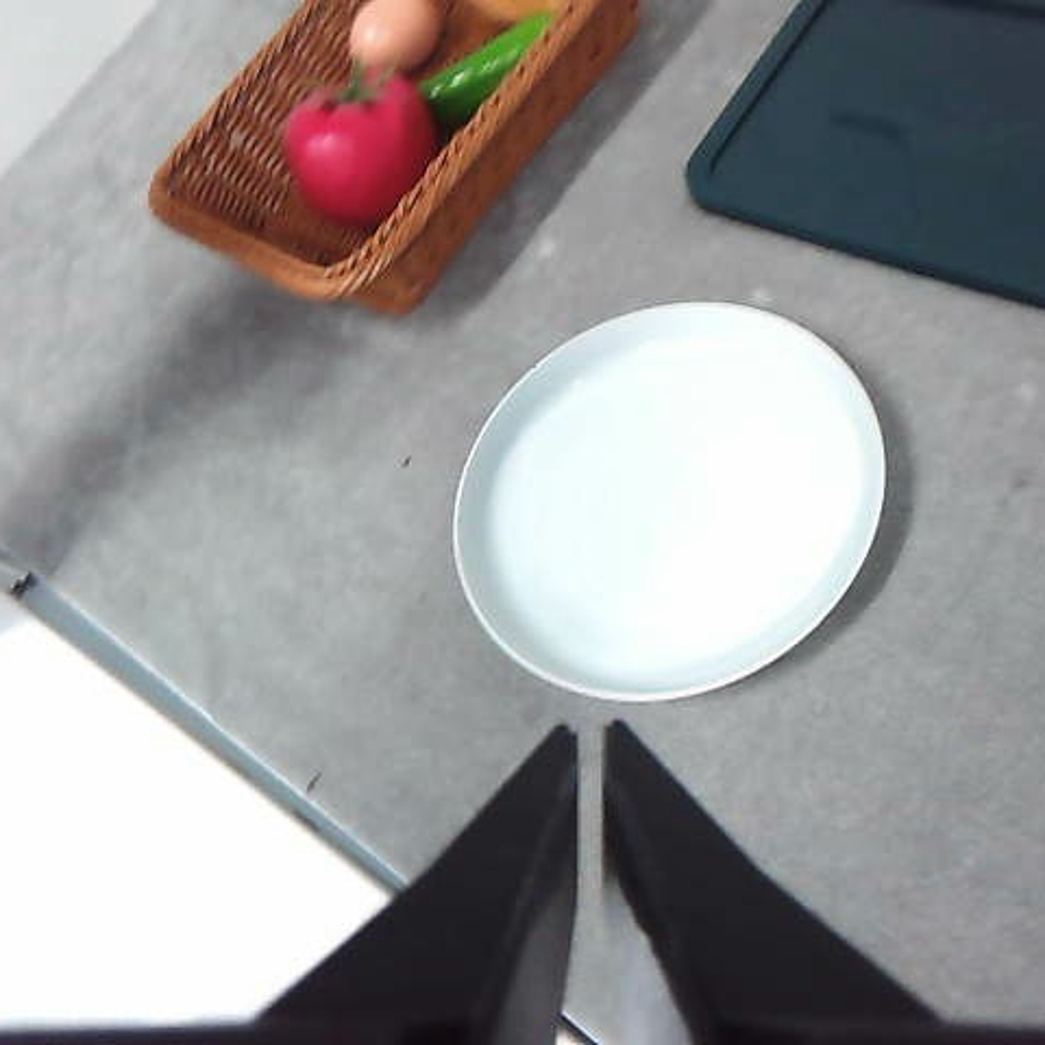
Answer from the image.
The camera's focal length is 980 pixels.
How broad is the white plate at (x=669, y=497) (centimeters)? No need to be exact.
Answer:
Close to 19 cm.
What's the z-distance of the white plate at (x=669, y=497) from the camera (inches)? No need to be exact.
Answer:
17 in, roughly.
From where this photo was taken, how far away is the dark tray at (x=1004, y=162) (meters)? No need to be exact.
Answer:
Depth: 0.44 m.
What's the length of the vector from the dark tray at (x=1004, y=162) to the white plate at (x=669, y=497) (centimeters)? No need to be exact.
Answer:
They're about 21 cm apart.
